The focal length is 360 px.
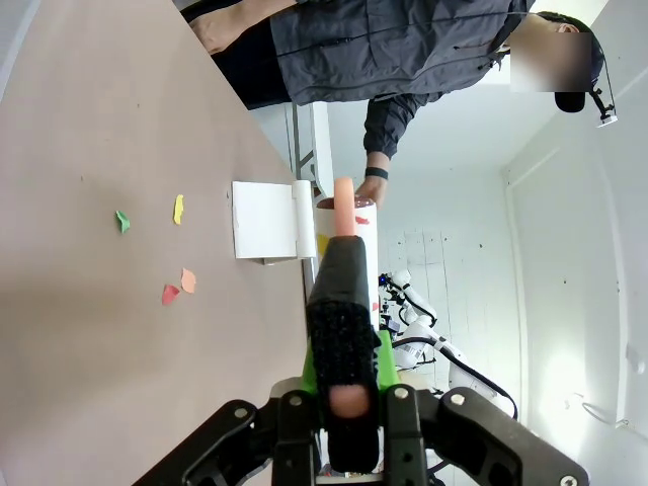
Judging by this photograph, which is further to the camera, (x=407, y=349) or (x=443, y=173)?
(x=443, y=173)

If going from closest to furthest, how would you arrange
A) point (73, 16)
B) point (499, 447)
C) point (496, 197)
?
point (499, 447)
point (73, 16)
point (496, 197)

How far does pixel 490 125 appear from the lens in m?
3.047

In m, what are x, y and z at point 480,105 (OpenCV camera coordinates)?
(1.275, -1.336, 2.755)

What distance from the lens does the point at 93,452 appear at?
17.0 cm

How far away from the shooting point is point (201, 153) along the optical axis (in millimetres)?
372

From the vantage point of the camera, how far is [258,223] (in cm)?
47.2

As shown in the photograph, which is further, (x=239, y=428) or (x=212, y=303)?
(x=212, y=303)

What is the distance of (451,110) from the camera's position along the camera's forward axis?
9.417 feet

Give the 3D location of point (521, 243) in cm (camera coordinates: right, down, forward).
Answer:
(221.6, -21.8, 385.7)

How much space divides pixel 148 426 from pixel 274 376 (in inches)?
13.72

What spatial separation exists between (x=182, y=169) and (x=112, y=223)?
0.122 meters

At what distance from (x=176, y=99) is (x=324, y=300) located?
0.309 metres

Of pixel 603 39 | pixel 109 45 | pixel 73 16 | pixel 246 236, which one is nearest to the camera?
pixel 73 16

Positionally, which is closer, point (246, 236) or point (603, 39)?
point (246, 236)

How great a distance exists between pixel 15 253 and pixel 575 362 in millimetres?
3611

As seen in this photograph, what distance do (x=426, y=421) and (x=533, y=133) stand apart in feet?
12.498

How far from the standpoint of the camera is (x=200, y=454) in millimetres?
85

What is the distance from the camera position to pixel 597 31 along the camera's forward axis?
1.692 meters

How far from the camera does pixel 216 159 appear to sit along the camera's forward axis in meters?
0.411

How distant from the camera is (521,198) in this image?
375.4 centimetres

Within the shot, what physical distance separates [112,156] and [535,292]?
163.84 inches

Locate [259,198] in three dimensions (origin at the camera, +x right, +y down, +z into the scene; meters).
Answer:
(-0.095, -0.085, 0.476)
